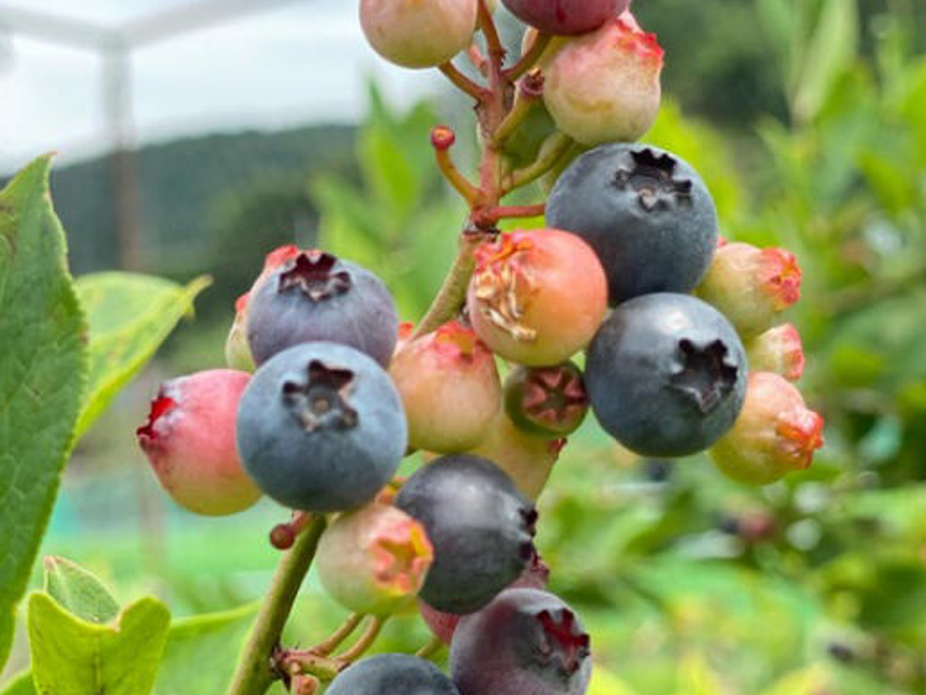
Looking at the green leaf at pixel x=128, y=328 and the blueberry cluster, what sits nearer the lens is the blueberry cluster.
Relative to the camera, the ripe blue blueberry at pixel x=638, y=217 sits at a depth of 7.3 inches.
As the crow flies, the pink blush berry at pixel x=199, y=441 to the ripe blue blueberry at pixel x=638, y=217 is 1.7 inches.
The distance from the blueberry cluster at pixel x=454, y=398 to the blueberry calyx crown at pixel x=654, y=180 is 1.1 inches.
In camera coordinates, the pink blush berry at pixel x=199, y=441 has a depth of 7.4 inches.
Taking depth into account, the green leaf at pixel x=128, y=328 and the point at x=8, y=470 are 2.4 inches apart.
